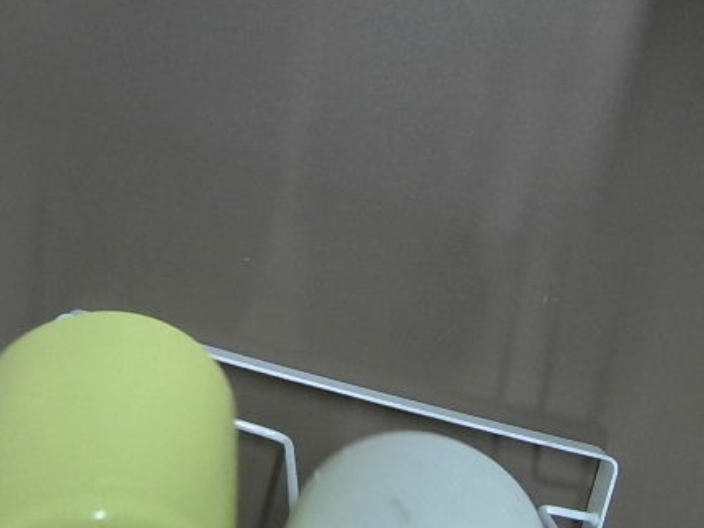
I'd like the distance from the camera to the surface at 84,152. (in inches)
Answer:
11.7in
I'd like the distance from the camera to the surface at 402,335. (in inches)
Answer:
12.1in
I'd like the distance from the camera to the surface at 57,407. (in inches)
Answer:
6.5in
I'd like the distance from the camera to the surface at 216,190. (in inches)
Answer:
11.8in
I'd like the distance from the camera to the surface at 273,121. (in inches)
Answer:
11.8in
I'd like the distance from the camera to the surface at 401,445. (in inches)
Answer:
7.4in
